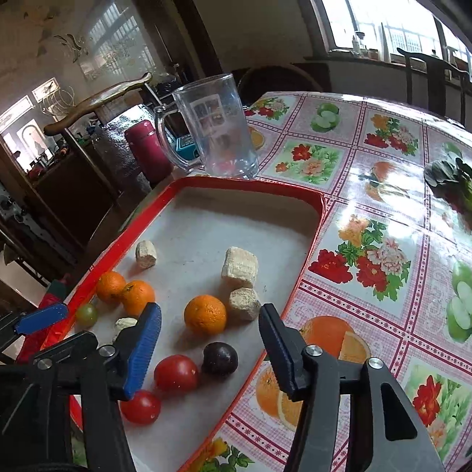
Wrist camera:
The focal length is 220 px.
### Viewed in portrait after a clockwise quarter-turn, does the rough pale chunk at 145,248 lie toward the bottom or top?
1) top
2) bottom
1

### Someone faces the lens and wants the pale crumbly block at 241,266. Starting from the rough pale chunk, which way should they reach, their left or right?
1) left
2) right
1

